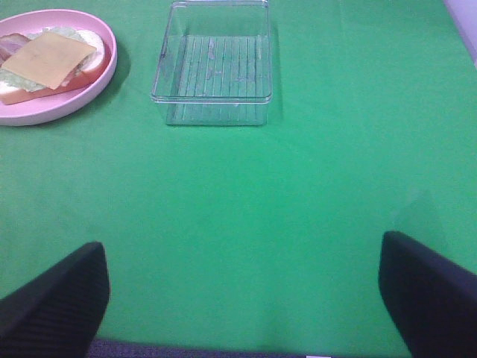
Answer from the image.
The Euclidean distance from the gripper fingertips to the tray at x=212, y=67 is 16.4 in.
